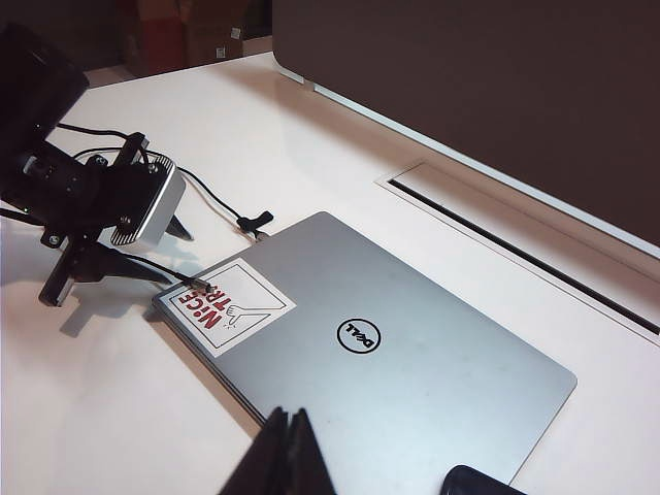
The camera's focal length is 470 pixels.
forward reach from the jaw tips to the silver Dell laptop (centimeters) ... 24.4
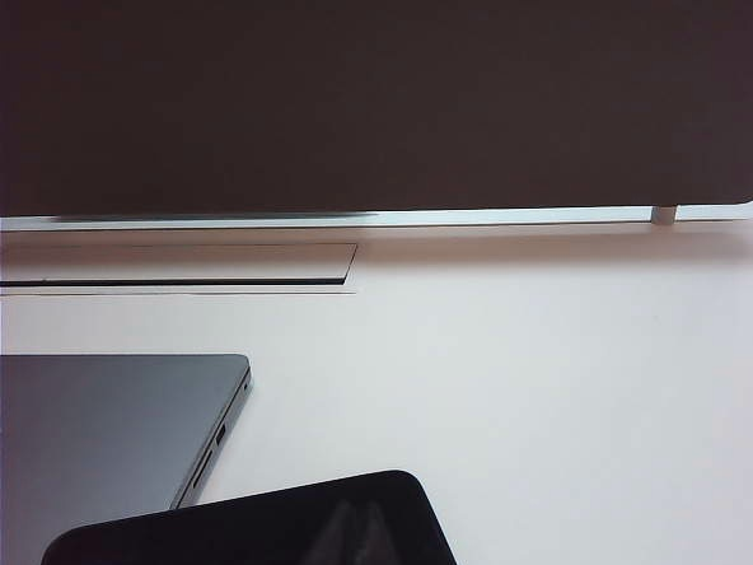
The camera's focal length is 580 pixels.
forward reach from the jaw tips to the phone at column 256, row 549 (centimeters) ... 9.5
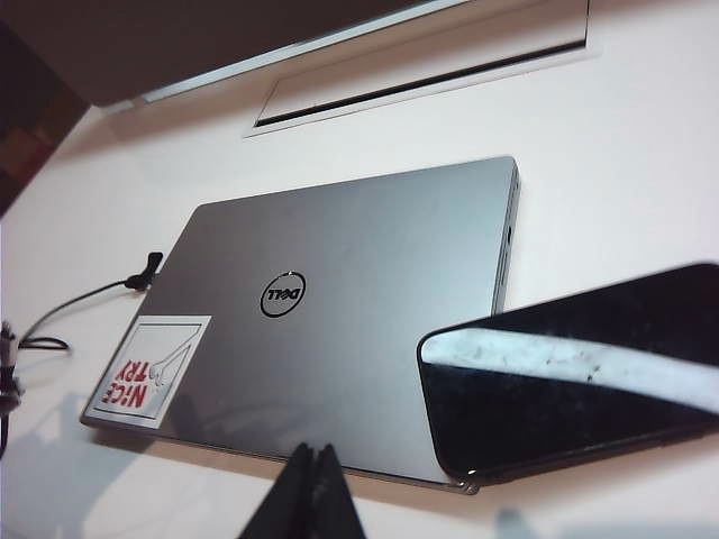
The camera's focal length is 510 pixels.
forward reach from the jaw tips to the phone at column 584, row 372 (centimeters) ... 12.5
